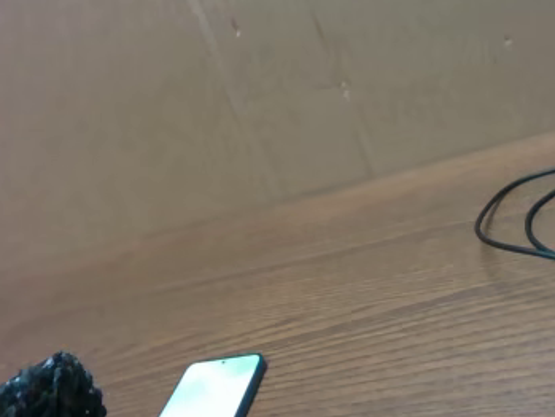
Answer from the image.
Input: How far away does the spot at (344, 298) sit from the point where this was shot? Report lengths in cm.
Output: 45.0
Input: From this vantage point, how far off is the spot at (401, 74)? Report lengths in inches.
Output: 22.7
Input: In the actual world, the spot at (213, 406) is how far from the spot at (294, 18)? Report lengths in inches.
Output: 16.6
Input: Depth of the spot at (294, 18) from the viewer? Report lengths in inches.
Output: 23.3
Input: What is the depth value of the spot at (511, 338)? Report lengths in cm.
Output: 32.4
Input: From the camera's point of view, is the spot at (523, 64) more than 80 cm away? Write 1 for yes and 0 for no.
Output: 0
